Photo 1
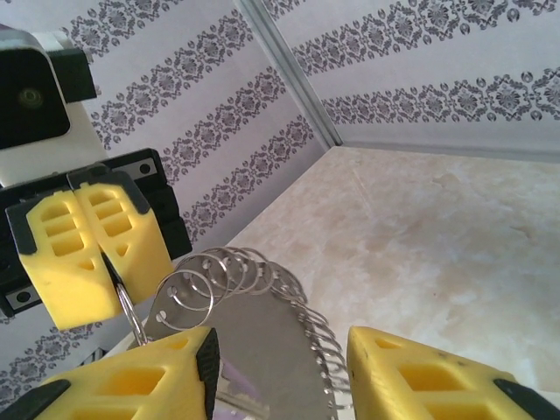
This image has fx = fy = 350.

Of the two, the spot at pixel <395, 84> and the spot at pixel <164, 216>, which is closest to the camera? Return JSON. {"result": "spot at pixel <164, 216>"}
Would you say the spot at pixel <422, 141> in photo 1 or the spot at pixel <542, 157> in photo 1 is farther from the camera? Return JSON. {"result": "spot at pixel <422, 141> in photo 1"}
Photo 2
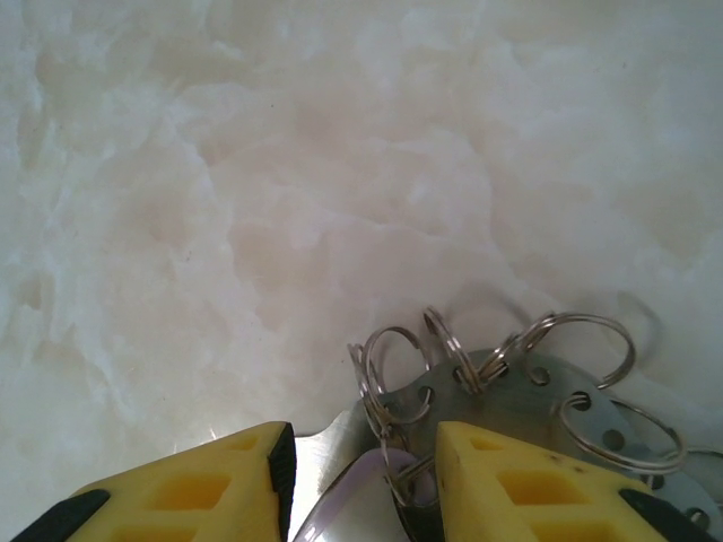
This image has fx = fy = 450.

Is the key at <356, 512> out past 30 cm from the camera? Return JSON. {"result": false}
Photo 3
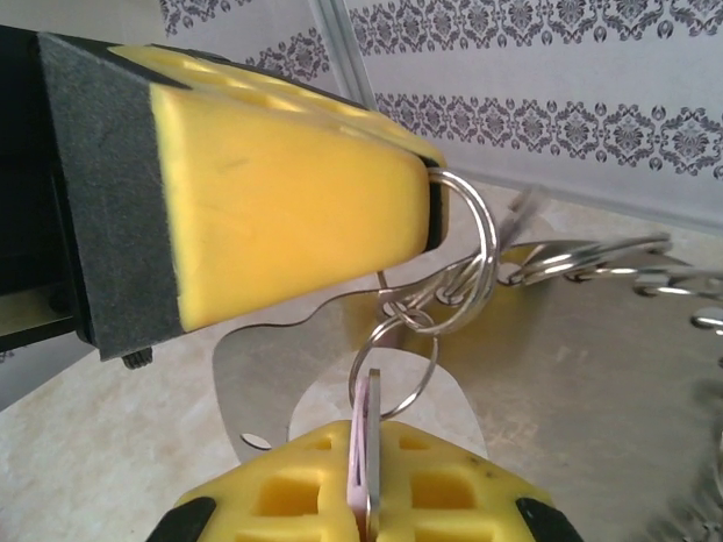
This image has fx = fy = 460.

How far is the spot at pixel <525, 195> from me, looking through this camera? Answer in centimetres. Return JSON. {"result_cm": 56.8}
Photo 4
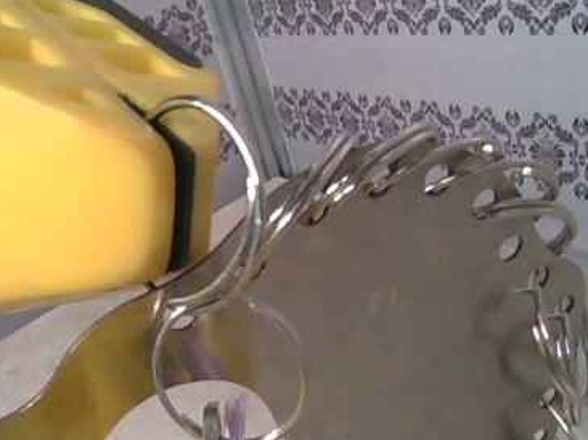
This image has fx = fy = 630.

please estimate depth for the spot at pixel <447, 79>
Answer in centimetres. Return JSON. {"result_cm": 59.8}
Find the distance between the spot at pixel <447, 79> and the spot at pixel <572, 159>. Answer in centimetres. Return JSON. {"result_cm": 13.1}
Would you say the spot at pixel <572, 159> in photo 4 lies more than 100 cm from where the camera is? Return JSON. {"result": false}
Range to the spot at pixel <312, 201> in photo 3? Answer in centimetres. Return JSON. {"result_cm": 6.4}
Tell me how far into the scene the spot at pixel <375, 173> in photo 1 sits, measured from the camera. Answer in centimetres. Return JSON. {"result_cm": 64.2}
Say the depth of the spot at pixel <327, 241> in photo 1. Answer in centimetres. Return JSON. {"result_cm": 57.1}
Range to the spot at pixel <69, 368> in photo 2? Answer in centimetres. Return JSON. {"result_cm": 14.2}
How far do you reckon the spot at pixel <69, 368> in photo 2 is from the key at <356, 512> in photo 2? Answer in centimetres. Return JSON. {"result_cm": 10.3}
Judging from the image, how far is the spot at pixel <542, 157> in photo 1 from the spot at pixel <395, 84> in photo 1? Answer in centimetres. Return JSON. {"result_cm": 25.3}
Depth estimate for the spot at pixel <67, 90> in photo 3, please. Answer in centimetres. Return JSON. {"result_cm": 7.4}
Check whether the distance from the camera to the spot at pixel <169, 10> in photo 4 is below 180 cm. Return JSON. {"result": true}
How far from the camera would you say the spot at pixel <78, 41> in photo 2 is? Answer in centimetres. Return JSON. {"result_cm": 17.4}
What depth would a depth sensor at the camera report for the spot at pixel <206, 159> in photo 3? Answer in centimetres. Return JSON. {"result_cm": 6.1}
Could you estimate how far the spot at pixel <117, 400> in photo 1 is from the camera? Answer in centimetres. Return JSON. {"result_cm": 5.9}
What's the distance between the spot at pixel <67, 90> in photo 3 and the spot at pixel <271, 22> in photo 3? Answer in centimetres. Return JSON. {"result_cm": 70.9}
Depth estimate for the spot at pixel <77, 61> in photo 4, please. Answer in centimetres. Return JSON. {"result_cm": 7.7}
